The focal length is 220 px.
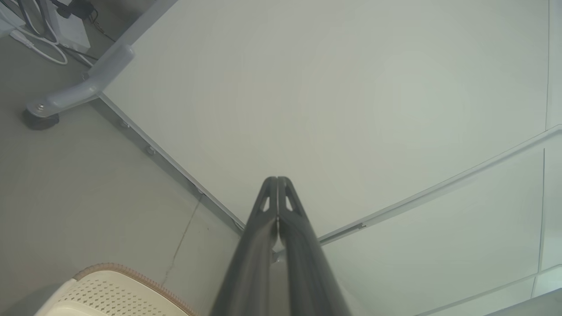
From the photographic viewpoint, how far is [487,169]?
808 mm

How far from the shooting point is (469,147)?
29.85 inches

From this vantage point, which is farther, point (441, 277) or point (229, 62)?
point (441, 277)

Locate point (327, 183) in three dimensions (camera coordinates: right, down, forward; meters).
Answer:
(0.176, 0.060, 0.821)

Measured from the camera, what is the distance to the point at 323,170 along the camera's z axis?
78.8cm

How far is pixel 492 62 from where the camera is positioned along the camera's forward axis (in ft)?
1.970

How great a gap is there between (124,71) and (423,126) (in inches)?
36.47

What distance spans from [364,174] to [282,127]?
364 millimetres

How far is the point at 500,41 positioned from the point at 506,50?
41 millimetres

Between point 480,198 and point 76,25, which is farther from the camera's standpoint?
point 480,198

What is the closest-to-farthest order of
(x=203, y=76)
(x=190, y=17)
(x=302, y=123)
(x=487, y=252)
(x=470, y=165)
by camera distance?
(x=190, y=17)
(x=203, y=76)
(x=302, y=123)
(x=470, y=165)
(x=487, y=252)

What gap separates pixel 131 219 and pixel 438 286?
160.3 centimetres

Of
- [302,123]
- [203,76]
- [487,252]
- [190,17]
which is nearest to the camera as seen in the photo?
[190,17]

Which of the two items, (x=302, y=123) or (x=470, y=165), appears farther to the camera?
(x=470, y=165)

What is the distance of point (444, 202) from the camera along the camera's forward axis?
0.895 metres

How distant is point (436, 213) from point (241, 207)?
843mm

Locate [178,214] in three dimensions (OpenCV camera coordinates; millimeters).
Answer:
(-355, 162, 736)

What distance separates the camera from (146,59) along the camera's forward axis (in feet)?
1.845

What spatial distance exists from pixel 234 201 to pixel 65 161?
0.510 metres

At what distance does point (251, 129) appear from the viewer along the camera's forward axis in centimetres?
68.4

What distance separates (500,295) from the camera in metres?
1.232

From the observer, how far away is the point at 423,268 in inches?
44.82

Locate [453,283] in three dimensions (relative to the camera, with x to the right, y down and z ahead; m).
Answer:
(1.018, 0.690, 1.224)
